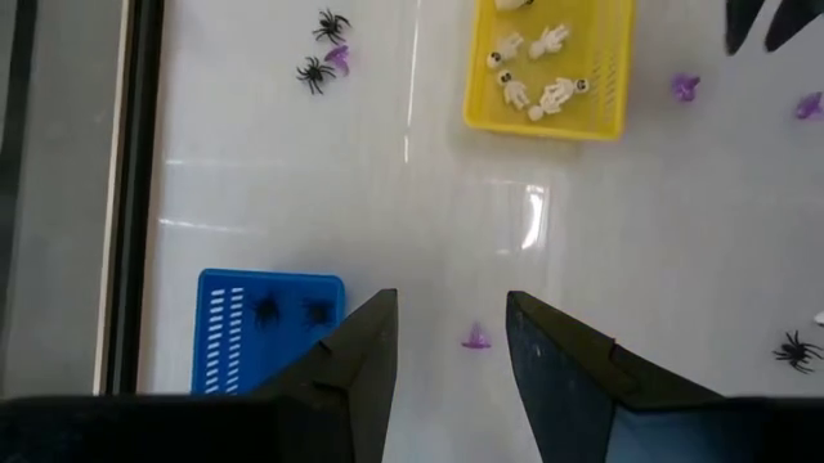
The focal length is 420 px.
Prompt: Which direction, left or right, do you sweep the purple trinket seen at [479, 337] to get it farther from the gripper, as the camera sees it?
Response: Right.

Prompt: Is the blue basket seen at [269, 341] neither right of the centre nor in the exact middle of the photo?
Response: Yes.

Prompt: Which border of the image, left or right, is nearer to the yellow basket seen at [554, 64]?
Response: Right.

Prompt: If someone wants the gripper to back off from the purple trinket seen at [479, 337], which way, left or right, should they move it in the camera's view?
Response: Left.

